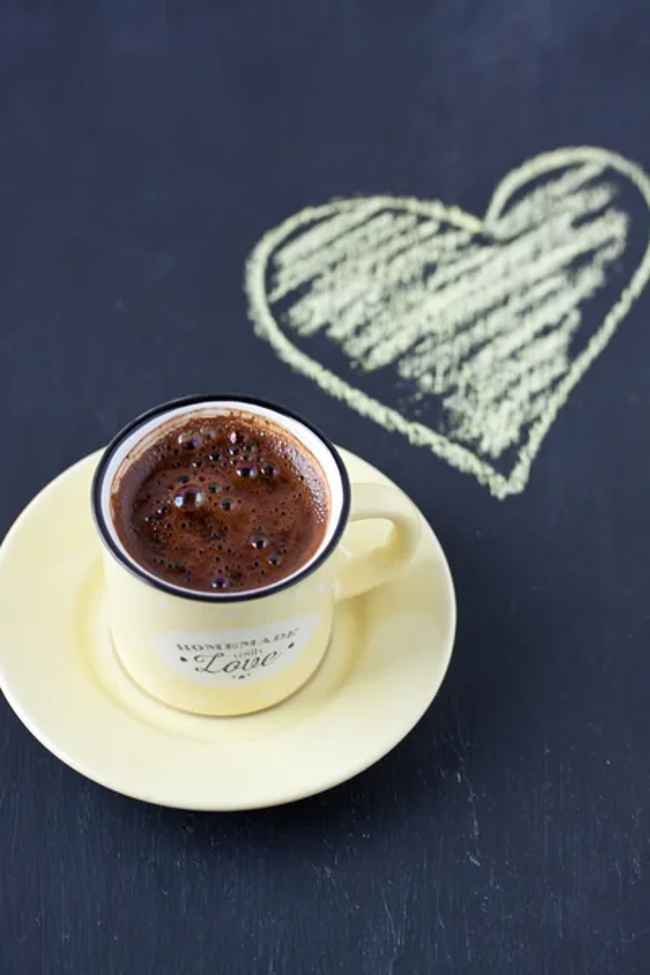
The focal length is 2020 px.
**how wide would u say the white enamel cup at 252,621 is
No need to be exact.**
Roughly 77 millimetres

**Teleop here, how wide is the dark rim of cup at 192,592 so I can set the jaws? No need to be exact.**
Roughly 65 millimetres

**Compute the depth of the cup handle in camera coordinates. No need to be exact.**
Roughly 540 millimetres

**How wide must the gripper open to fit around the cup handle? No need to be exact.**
Roughly 19 millimetres

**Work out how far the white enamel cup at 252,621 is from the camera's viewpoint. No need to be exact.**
Roughly 501 millimetres

